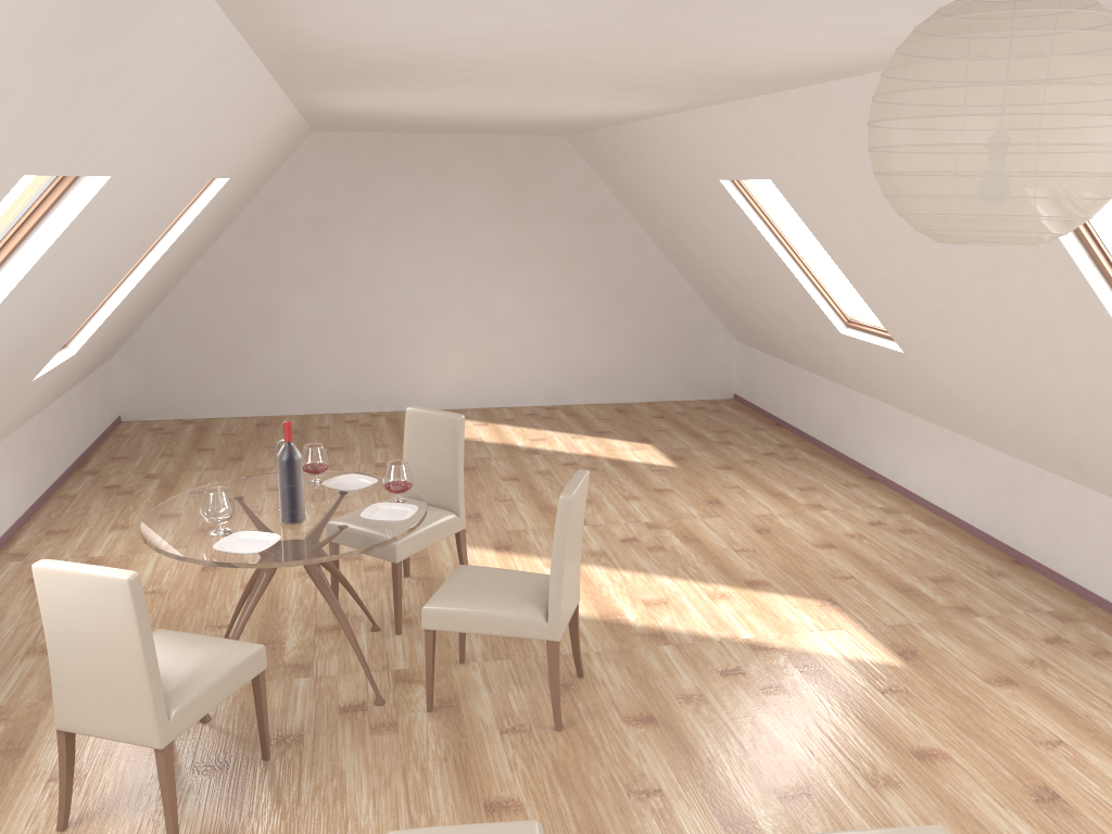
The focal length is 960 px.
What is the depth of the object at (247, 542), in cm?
379.3
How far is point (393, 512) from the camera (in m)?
4.148
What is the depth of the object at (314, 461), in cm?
459.0
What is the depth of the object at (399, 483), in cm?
432.7
